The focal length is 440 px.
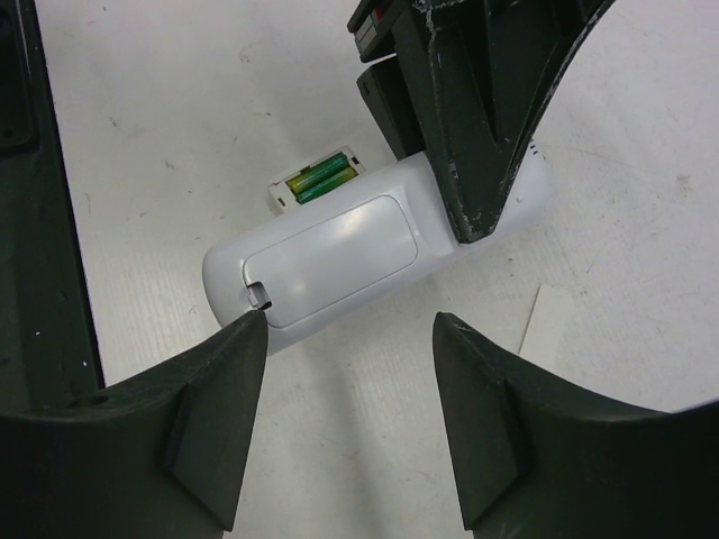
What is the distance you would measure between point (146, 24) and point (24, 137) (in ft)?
0.412

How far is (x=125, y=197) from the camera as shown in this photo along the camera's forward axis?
0.963 ft

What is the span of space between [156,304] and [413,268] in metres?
0.185

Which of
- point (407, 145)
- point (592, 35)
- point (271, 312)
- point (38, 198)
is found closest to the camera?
point (271, 312)

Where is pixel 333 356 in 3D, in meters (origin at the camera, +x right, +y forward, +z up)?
(-0.015, 0.277, -0.055)

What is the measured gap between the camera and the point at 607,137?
1.154 ft

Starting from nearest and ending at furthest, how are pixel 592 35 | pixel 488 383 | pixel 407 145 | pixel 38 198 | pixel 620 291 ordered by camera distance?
pixel 488 383 → pixel 407 145 → pixel 38 198 → pixel 620 291 → pixel 592 35

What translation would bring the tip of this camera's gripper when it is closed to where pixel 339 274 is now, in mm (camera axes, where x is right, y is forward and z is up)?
(-3, 8, 16)

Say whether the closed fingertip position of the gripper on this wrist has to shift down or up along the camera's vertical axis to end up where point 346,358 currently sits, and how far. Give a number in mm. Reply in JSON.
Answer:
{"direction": "down", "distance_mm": 38}

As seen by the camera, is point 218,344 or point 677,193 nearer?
point 218,344

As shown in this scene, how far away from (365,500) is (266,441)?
6.6 cm

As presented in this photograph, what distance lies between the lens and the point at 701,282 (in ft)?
1.054

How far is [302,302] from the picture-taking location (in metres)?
0.154

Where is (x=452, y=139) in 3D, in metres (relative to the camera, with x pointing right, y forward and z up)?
(0.032, 0.151, 0.044)

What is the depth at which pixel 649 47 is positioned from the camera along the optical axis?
38.7cm

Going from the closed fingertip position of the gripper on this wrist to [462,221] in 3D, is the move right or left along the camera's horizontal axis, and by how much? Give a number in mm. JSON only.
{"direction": "right", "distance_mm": 41}

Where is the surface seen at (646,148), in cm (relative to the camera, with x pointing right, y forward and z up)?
(23.3, 35.3, 9.6)

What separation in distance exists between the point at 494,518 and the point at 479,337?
4.5cm

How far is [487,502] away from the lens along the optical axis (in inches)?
3.62

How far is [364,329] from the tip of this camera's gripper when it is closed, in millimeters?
136

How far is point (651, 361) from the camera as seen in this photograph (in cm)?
29.8

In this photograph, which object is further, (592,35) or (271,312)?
(592,35)

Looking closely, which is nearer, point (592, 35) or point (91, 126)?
point (91, 126)

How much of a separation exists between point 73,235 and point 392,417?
9.19 inches

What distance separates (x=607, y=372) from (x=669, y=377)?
45 mm

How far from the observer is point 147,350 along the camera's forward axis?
0.266m

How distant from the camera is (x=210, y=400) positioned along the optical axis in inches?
3.70
